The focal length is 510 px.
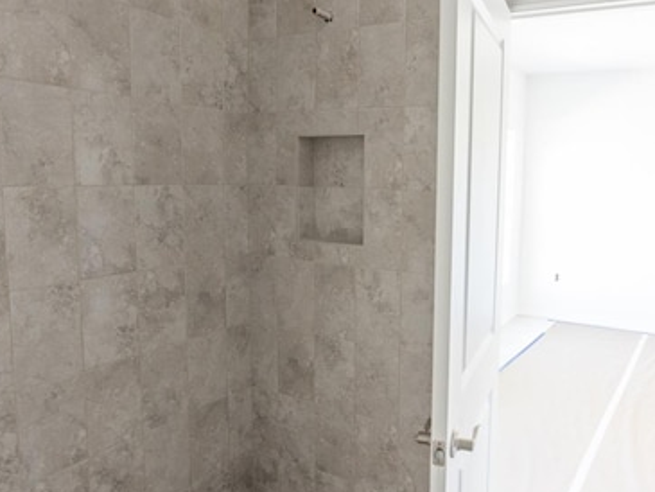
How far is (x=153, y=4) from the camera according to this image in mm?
1910

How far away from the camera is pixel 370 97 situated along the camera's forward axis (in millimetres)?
1912

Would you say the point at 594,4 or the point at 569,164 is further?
the point at 569,164

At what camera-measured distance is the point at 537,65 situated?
15.7ft

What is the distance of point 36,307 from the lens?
1688 millimetres

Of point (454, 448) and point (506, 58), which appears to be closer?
point (454, 448)

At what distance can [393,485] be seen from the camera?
6.60ft

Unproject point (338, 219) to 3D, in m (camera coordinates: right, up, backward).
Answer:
(0.06, 0.11, -2.13)

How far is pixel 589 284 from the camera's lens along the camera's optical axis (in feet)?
16.8

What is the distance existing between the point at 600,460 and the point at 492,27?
8.20ft

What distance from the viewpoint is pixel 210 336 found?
7.23ft

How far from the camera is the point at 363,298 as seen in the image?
2018 mm

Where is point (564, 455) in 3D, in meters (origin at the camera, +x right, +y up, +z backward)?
(1.37, -1.21, -2.77)

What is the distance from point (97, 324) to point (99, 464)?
0.48m

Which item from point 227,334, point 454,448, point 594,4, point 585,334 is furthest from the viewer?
point 585,334

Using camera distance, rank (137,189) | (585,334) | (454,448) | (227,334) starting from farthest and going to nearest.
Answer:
(585,334), (227,334), (137,189), (454,448)

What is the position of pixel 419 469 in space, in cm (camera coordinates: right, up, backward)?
(36, -86, -195)

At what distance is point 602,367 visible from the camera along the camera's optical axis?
395 centimetres

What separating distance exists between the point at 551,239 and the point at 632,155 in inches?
47.8

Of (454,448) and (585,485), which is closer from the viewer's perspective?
(454,448)

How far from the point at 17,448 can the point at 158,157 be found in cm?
99

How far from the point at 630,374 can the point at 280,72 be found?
354 cm

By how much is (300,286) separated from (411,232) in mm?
573
